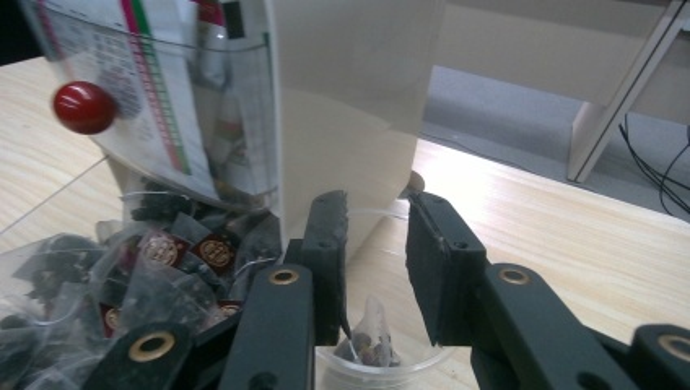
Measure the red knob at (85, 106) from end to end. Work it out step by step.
True size ~ 1.7 cm
Endpoints: (85, 82), (85, 134)
Size in the image = 134 - 82 = 52 px
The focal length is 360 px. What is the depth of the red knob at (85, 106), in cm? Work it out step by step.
Distance = focal length * true size / size in the image = 360 * 1.7 / 52 = 11.8 cm
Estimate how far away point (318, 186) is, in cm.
14.3
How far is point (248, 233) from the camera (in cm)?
17.9
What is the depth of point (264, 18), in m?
0.097
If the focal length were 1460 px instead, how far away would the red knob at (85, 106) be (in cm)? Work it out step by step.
Distance = focal length * true size / size in the image = 1460 * 1.7 / 52 = 47.7 cm
